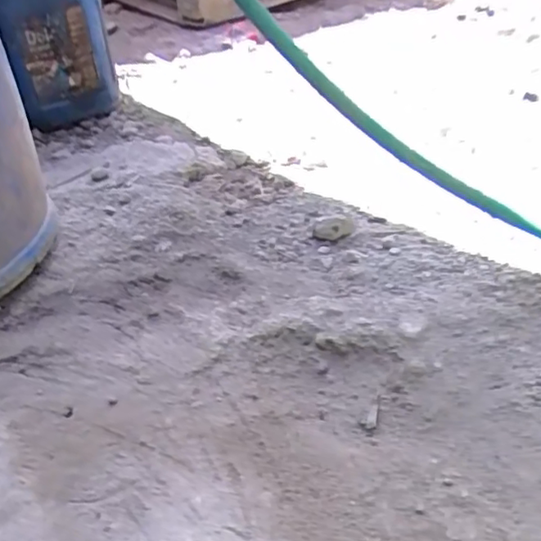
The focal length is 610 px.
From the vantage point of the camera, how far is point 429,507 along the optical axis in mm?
550

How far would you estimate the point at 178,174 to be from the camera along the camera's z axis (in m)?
1.239

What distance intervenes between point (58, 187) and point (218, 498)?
85.3cm

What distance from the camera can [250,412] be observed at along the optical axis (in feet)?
2.159

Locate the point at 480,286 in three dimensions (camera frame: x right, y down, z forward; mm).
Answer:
(272, 22, 809)

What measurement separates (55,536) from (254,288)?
40.3 centimetres

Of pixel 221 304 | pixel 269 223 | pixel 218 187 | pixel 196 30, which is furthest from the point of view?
pixel 196 30

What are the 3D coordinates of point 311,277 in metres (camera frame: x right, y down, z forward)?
(0.057, 0.011, 0.856)

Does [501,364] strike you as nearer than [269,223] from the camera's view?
Yes

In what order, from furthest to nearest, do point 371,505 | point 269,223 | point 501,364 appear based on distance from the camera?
point 269,223 → point 501,364 → point 371,505

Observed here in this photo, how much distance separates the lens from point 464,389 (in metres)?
0.673

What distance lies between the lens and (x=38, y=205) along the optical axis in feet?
2.937

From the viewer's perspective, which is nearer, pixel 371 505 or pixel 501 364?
pixel 371 505

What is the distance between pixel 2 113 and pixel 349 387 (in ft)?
1.860

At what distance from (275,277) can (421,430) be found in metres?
0.302

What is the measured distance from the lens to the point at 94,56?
63.34 inches

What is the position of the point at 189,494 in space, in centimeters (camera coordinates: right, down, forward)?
(-7.6, 21.0, 56.2)

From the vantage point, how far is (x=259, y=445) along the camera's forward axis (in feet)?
2.038

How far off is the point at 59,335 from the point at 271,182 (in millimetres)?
598

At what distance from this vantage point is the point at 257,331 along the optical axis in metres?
0.751

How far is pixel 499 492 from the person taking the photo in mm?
558

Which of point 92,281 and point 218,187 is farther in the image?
point 218,187

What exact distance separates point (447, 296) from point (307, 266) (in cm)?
19.8
